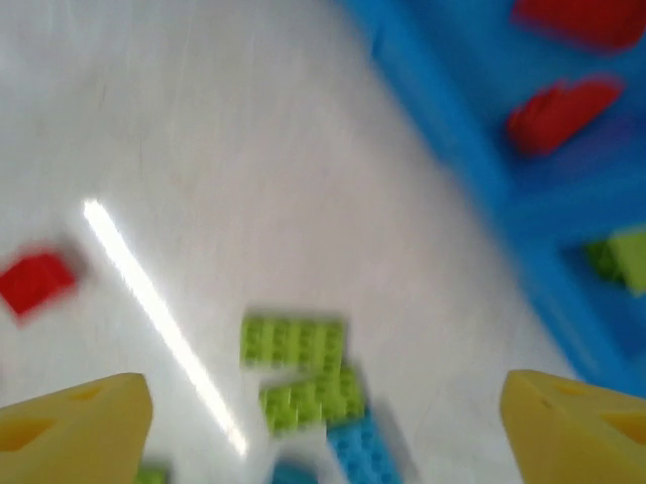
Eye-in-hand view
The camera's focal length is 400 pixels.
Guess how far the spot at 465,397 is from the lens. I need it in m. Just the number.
0.262
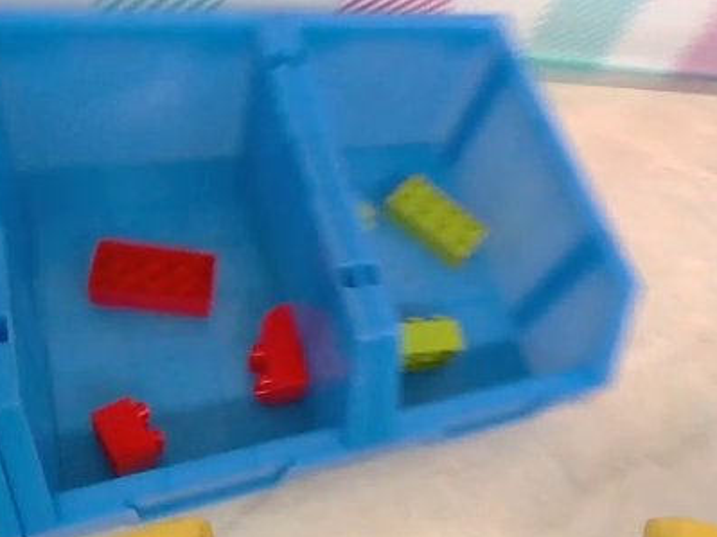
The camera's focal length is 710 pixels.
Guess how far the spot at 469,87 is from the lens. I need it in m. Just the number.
0.478
